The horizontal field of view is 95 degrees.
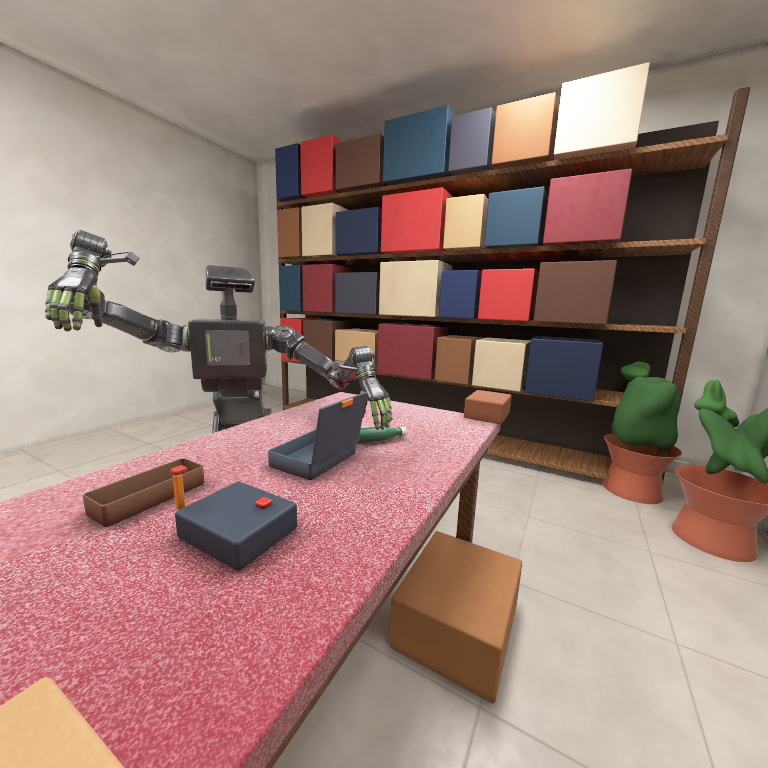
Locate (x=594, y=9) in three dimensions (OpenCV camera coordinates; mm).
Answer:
(1225, -2179, 2027)

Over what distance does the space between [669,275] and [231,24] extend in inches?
132.53

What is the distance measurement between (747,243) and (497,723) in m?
3.257

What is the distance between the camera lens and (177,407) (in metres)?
3.906

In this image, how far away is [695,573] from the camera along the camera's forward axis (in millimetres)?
1698

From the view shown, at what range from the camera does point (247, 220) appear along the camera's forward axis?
4378mm

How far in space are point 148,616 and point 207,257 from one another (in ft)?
13.938

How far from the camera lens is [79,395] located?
10.198ft

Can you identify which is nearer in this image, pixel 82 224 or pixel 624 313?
pixel 624 313

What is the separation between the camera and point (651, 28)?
2.147 meters

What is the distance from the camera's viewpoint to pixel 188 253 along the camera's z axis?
3.788m

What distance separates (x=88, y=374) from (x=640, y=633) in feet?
13.843

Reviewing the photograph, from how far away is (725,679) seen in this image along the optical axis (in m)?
1.202

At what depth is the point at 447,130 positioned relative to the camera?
254.8 cm

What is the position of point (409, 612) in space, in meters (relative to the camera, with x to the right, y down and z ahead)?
(0.088, 0.785, 1.197)

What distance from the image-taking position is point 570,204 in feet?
7.377

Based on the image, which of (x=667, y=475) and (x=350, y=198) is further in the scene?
(x=350, y=198)

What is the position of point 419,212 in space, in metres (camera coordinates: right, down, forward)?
(0.279, -1.345, 2.733)

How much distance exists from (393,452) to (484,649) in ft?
2.181

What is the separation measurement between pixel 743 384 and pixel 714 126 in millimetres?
1759

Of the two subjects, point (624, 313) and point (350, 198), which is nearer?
point (624, 313)

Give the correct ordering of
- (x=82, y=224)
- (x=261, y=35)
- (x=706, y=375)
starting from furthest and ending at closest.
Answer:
(x=82, y=224) > (x=706, y=375) > (x=261, y=35)

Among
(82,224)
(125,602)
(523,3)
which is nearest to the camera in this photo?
(125,602)
